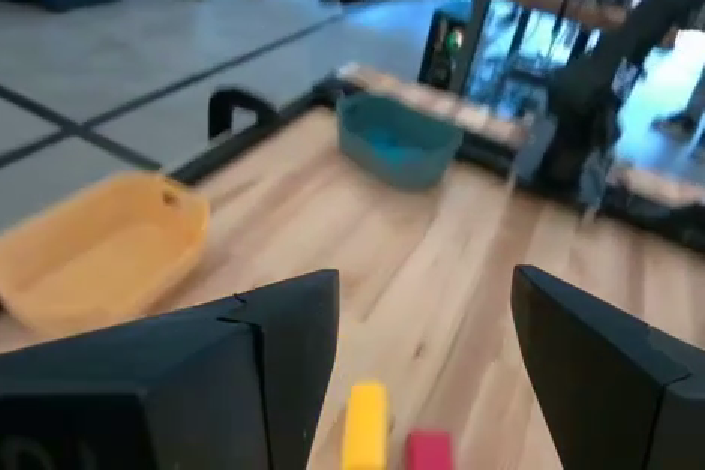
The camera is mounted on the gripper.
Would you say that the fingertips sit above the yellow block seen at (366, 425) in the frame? yes
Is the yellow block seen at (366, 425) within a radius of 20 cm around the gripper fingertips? no
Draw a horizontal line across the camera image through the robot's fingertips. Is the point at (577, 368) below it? yes
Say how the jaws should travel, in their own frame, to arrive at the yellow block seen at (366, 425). 2.0 cm to the left, then 19.9 cm down, then 16.3 cm forward
